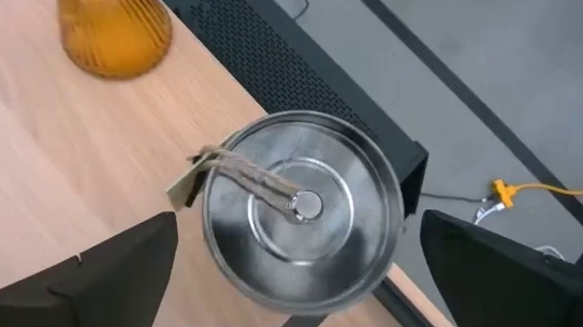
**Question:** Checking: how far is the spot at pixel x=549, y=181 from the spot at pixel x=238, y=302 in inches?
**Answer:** 63.8

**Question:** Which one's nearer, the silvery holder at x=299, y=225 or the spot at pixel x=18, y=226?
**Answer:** silvery holder at x=299, y=225

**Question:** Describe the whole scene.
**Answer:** A round, shiny metal object with twine looped around its central post is seen from above, between two dark gripper fingers. It is by the edge of a light wooden surface, with a ribbed amber object near the top left. Beyond the edge are a black perforated panel and a grey floor with an orange cable.

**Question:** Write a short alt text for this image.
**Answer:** Overhead view of a round silvery metal object with twine on its post, between two dark gripper fingers at the edge of a wooden surface.

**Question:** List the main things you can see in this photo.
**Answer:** Round silvery metal object, twine with a tag, amber ribbed object, wooden surface, black perforated panel, cables, gripper fingers

